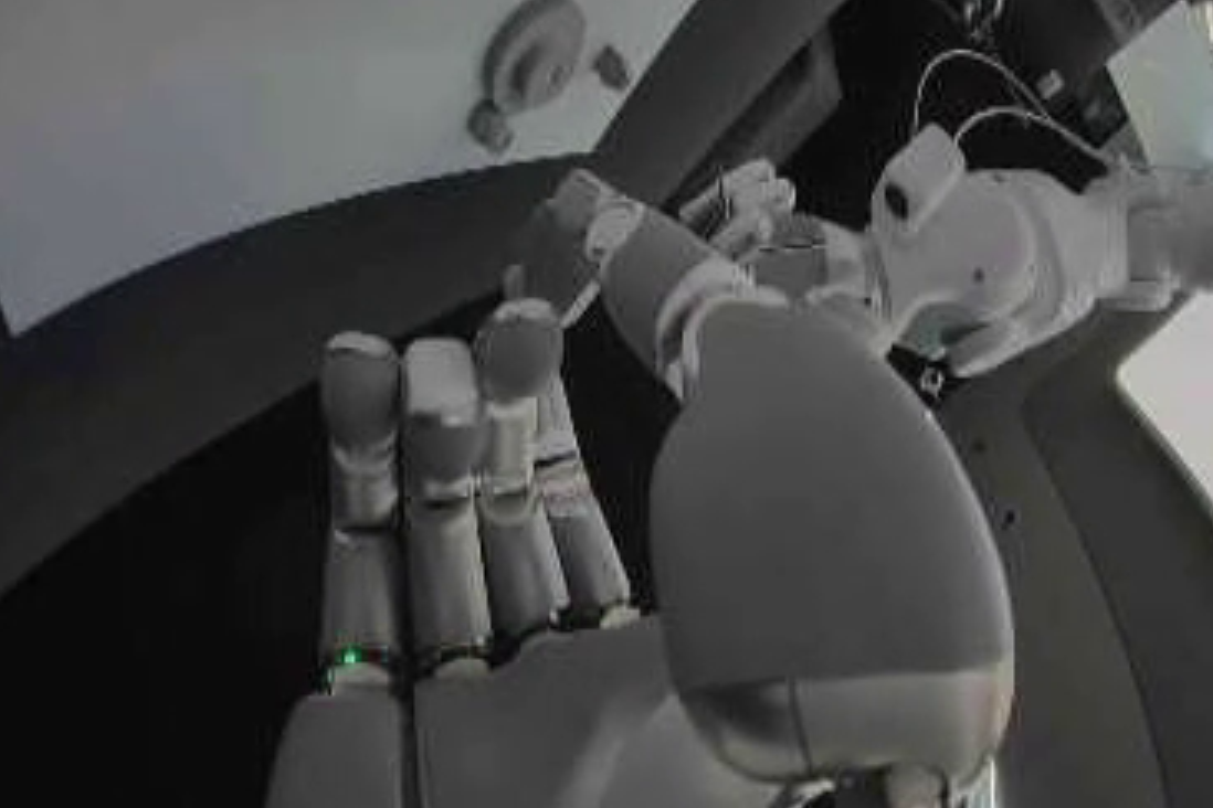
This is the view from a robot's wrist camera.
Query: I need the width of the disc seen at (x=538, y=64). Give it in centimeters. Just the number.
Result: 5.8
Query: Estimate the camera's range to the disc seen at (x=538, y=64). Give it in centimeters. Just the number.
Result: 20.0
